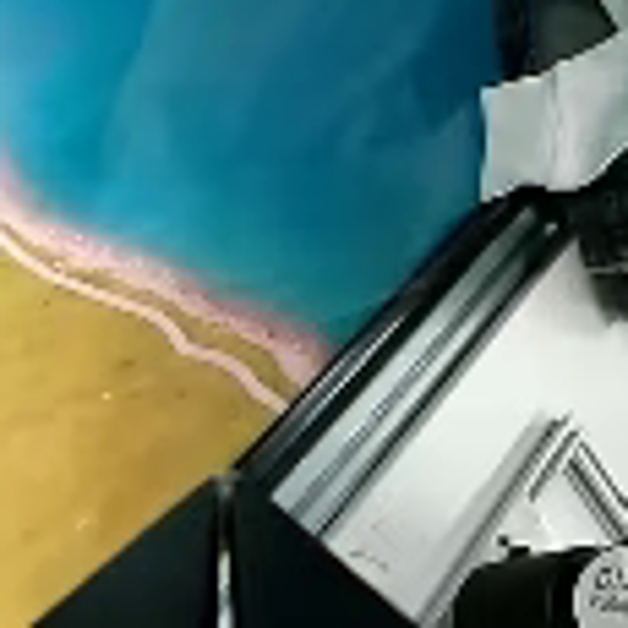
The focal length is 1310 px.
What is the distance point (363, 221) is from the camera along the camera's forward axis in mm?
859

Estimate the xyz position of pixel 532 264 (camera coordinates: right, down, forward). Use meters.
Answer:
(0.159, -0.036, 0.979)

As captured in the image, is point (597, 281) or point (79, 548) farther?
point (597, 281)

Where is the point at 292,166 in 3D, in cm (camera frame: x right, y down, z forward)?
(-1.4, -9.2, 82.4)

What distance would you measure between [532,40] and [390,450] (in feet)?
1.264

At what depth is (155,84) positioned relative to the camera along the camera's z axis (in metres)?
0.762

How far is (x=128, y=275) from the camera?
2.334ft

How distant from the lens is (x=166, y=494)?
689mm

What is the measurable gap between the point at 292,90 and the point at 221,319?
0.177 m

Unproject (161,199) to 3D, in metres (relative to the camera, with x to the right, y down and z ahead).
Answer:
(-0.087, -0.065, 0.742)

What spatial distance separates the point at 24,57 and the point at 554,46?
0.474m

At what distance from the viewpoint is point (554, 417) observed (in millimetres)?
944

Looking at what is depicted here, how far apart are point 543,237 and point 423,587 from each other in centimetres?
31.1

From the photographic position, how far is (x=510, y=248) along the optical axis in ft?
3.163

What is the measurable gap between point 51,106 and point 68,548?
23.9 cm

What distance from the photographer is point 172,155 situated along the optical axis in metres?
0.757

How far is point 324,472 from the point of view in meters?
0.776

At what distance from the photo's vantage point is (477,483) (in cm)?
86.8

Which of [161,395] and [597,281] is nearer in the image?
[161,395]

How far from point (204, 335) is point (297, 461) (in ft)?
0.307
